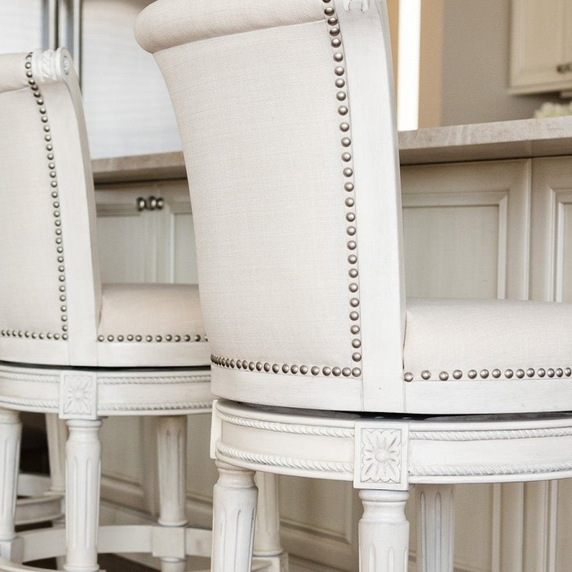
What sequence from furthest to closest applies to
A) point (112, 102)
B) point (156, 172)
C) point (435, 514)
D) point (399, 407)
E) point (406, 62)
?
point (406, 62) > point (112, 102) > point (156, 172) > point (435, 514) > point (399, 407)

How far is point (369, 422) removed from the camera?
1.52 meters

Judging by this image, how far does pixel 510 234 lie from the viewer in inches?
86.9

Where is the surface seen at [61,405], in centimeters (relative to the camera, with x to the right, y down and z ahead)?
(-34, 18, 218)

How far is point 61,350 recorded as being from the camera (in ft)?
7.18

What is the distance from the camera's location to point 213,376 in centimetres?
169

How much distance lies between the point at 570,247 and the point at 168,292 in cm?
61

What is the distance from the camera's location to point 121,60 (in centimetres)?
454

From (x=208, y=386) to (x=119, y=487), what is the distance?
1.19 metres

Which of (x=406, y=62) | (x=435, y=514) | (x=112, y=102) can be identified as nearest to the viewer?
(x=435, y=514)

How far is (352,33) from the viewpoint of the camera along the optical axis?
1.45 m

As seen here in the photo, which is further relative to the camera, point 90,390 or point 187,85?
point 90,390

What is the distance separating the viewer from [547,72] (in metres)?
5.26

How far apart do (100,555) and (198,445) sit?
417 mm

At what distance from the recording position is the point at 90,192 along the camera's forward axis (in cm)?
216

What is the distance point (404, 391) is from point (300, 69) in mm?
346

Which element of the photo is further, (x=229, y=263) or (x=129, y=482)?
(x=129, y=482)

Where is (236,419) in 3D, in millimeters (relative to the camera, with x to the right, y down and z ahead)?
(-56, 151, 1647)

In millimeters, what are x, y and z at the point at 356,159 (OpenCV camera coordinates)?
(70, -128, 1484)

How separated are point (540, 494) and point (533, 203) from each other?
43cm

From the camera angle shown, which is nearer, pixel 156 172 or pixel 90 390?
pixel 90 390

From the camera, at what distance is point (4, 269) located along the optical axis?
2242 mm

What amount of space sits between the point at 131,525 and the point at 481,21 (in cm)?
328
